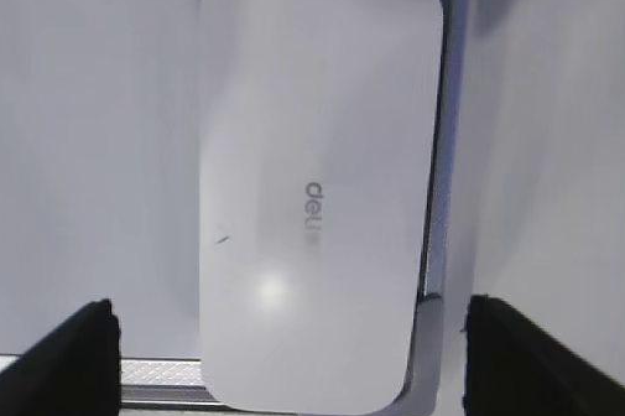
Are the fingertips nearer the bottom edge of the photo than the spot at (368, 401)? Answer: No.
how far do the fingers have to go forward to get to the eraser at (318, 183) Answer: It's 4.7 cm.
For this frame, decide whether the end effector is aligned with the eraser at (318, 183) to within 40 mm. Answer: yes
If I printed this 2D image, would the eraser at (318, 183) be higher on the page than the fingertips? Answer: Yes.
